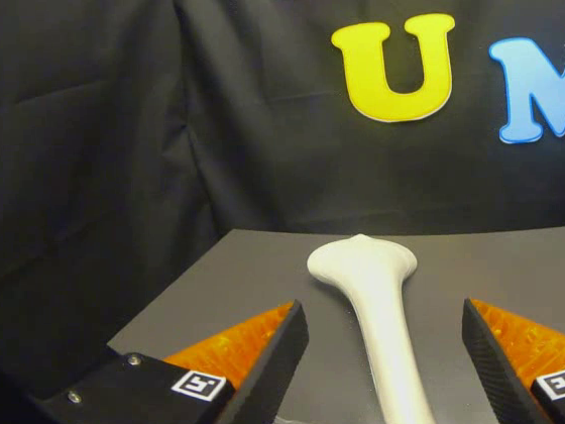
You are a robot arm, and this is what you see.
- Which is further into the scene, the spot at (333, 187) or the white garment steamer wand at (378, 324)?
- The more distant is the spot at (333, 187).
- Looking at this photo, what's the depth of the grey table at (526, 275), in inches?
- 11.1 in from the camera.
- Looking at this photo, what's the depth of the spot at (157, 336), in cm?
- Depth: 34.3 cm.
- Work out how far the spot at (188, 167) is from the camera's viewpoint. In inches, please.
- The spot at (188, 167) sits about 37.7 in away.
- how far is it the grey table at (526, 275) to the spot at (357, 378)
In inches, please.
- roughly 8.6 in
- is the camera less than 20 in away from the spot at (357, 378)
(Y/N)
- Y
